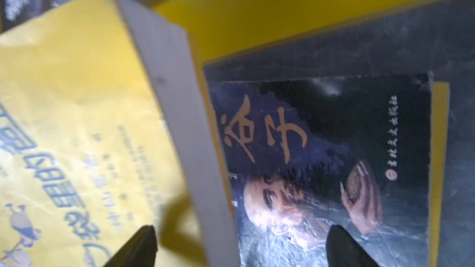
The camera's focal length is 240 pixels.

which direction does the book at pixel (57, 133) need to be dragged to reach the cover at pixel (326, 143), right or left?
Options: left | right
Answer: right
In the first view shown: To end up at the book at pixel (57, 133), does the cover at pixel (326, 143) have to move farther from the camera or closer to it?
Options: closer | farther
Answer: closer
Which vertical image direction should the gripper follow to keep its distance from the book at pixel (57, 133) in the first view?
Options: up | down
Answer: down
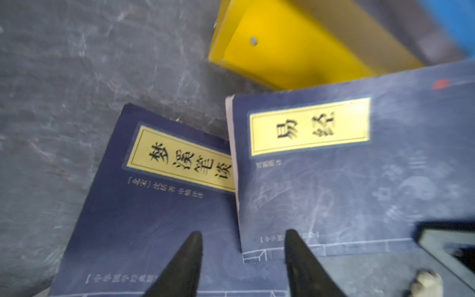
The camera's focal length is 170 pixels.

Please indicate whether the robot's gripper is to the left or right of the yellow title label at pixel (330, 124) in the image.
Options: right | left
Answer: left
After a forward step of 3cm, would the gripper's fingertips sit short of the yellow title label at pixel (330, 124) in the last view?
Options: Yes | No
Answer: Yes
